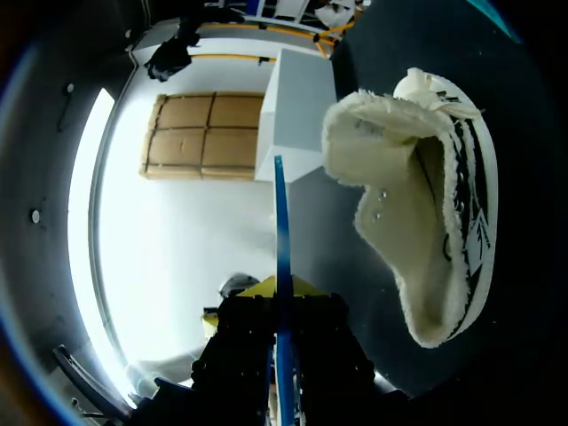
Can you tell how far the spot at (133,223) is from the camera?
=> 4.2 ft.
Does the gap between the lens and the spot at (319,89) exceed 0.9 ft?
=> Yes.
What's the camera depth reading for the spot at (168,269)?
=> 4.4 ft.
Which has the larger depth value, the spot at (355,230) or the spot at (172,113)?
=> The spot at (172,113).
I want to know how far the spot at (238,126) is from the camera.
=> 4.6 ft.
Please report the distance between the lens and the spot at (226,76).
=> 4.7 ft.
